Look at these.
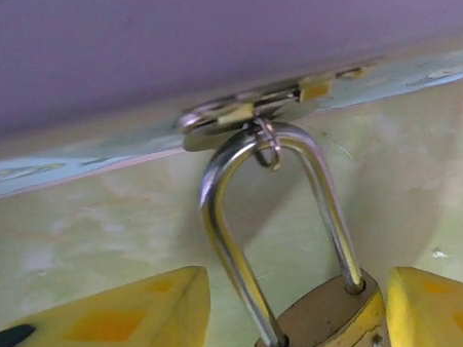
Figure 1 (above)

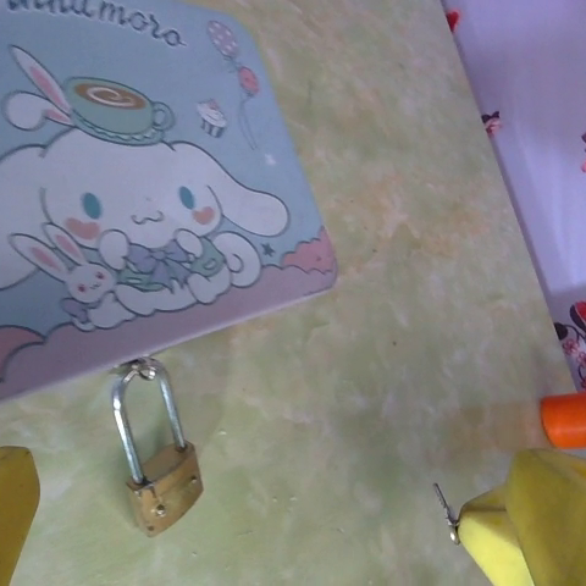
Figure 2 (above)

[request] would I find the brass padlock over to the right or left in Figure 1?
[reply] right
